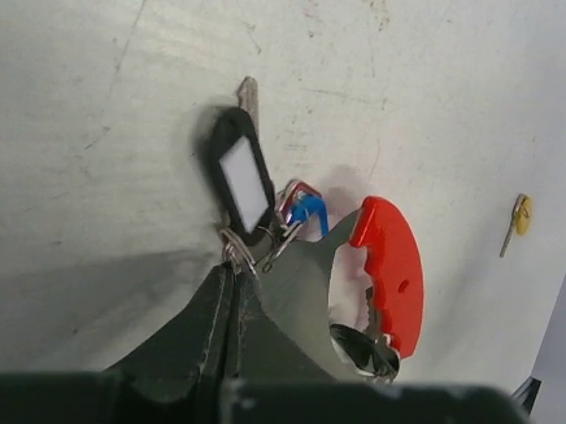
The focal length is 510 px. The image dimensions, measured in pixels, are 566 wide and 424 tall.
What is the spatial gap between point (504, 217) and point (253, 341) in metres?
0.354

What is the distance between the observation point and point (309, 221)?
191 millimetres

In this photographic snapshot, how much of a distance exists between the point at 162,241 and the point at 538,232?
0.449 meters

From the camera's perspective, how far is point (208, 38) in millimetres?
136

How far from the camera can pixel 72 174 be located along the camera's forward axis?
0.384 feet

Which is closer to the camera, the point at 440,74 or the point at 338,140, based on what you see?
the point at 338,140

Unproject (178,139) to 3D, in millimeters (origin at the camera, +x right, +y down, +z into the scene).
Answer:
(-29, -20, 138)

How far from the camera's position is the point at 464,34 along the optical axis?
0.828 ft

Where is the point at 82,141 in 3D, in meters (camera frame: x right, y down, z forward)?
(-0.047, -0.016, 0.117)

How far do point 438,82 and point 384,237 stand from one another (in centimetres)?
9.0

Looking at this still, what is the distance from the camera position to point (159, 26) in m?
0.124

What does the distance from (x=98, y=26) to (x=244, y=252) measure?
3.10 inches

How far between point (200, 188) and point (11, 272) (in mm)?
57

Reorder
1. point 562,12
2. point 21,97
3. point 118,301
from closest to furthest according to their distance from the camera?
point 21,97, point 118,301, point 562,12

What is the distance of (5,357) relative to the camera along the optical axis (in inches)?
4.60

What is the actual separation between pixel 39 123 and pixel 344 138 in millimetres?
120

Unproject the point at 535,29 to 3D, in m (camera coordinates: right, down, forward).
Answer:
(0.157, -0.114, 0.328)

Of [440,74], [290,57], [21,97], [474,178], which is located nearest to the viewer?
[21,97]

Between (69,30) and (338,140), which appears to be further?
(338,140)

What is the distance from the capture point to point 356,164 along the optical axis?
0.212 metres

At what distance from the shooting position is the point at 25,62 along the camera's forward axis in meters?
0.102

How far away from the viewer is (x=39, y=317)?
0.397 feet
